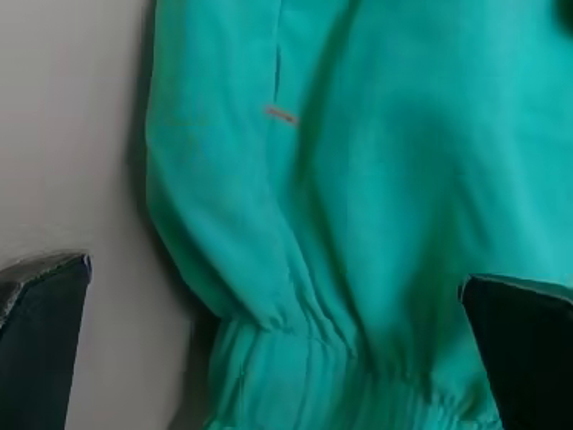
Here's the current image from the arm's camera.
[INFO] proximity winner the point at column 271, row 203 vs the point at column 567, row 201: the point at column 271, row 203
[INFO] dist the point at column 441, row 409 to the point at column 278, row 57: 7.0 cm
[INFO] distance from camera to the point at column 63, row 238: 10.0 cm
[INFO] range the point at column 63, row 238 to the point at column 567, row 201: 9.8 cm
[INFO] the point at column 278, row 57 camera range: 10.7 cm
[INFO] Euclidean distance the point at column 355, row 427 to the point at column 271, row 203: 4.4 cm
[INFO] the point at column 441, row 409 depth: 11.3 cm
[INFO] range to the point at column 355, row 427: 11.0 cm
